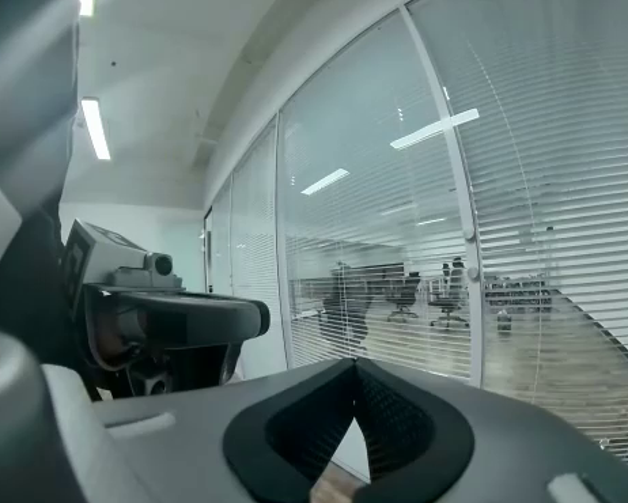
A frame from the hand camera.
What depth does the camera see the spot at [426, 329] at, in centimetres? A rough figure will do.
47 cm or so.
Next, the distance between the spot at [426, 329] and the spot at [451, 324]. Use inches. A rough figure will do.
3 in or so.
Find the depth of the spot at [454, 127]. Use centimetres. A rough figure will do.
Approximately 44 cm.
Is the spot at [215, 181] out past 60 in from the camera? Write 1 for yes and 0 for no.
1
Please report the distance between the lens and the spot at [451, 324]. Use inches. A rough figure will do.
About 17 in.
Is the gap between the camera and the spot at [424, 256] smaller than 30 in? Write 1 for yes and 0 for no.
1
